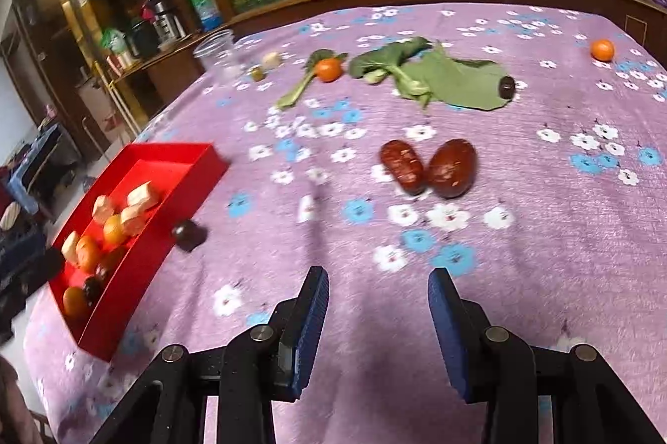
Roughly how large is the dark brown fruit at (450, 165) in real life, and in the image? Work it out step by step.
True size ≈ 3.3 cm
Edges: (436, 151), (471, 186)
Apparent size = √((471 - 436)² + (186 - 151)²) = 49 px
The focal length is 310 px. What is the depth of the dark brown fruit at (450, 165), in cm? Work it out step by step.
Depth = focal length × true size / apparent size = 310 × 3.3 / 49 = 20.9 cm
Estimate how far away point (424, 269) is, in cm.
17.8
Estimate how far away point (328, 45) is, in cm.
48.0
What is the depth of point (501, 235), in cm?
18.1
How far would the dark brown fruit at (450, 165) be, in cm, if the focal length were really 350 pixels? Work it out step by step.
Depth = focal length × true size / apparent size = 350 × 3.3 / 49 = 23.6 cm
